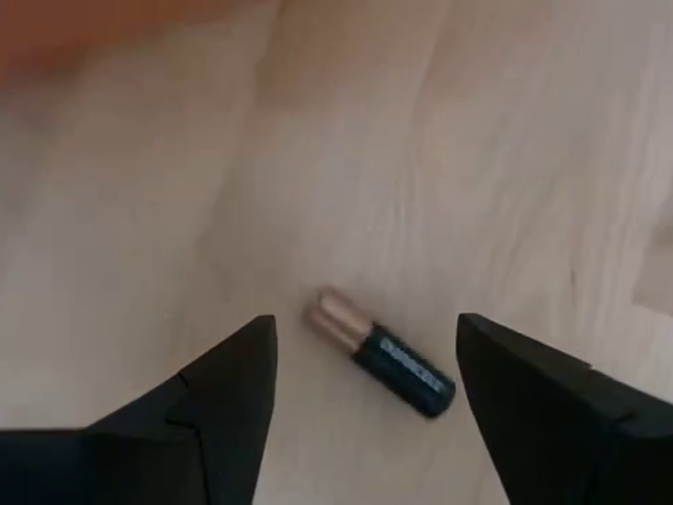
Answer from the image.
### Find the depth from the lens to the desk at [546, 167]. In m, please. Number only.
0.151

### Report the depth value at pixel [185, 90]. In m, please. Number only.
0.131

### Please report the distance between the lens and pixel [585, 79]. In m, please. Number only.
0.154

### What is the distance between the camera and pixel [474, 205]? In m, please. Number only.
0.146

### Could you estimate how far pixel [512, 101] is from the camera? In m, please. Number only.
0.149

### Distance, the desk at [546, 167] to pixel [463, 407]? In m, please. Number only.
0.082

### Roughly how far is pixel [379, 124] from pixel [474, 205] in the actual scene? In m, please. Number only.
0.040

